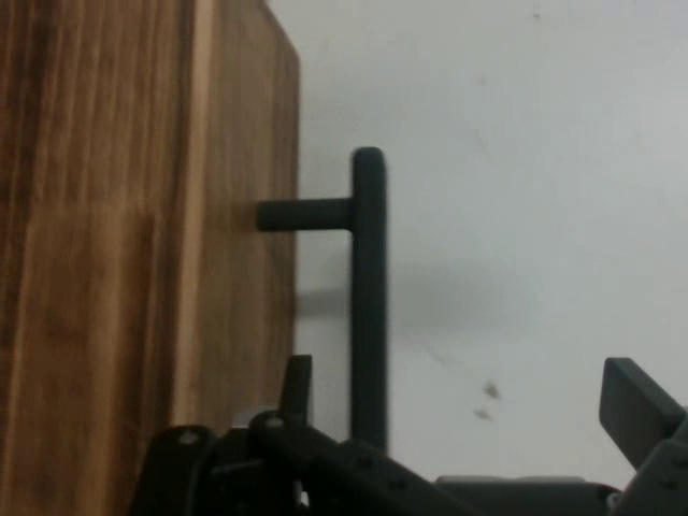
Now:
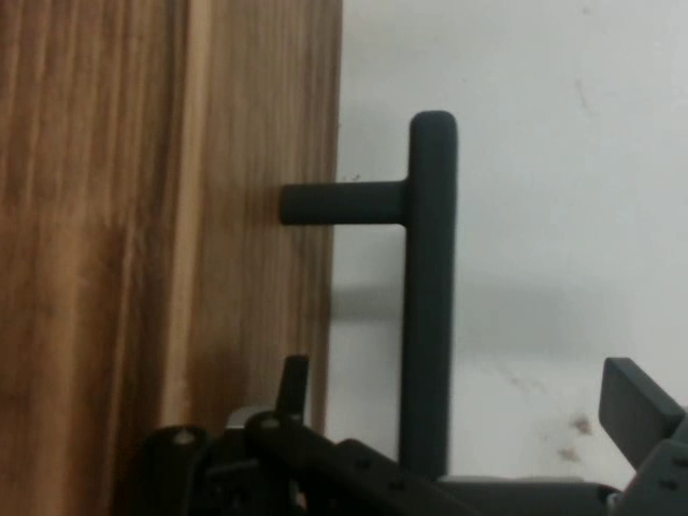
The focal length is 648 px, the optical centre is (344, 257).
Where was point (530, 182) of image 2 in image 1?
[447, 205]
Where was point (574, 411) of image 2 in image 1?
[485, 380]
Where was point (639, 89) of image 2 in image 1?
[525, 135]
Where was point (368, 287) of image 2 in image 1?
[323, 291]
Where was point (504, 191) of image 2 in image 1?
[428, 213]
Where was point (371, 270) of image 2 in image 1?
[326, 277]
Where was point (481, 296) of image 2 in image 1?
[412, 294]
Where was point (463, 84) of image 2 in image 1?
[395, 132]
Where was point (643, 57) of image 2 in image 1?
[527, 111]
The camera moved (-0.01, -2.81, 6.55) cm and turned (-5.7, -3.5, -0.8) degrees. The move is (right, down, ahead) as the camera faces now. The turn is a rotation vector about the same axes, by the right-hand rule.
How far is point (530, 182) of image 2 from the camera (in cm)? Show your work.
In image 1: (447, 205)
Lens distortion: small
Without the rotation = (447, 205) rotated by (5.7, 3.5, 0.8) degrees = (491, 140)
Disparity in y = 140 - 182 = -42 px
Pixels from centre = 140 - 257 = -117 px
Depth = (focal length × move down - pixels from centre × move ahead) / disparity = (648 × (-2.81) - (-117) × 6.55) / (-42) = (-1820.88 - (-766.35)) / (-42) = -1054.53 / (-42) = 25.1 cm
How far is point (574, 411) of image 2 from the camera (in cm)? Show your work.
In image 1: (485, 380)
Lens distortion: small
Without the rotation = (485, 380) rotated by (5.7, 3.5, 0.8) degrees = (524, 318)
Disparity in y = 318 - 411 = -93 px
Pixels from centre = 318 - 257 = 61 px
Depth = (focal length × move down - pixels from centre × move ahead) / disparity = (648 × (-2.81) - 61 × 6.55) / (-93) = (-1820.88 - 399.55) / (-93) = -2220.43 / (-93) = 23.9 cm
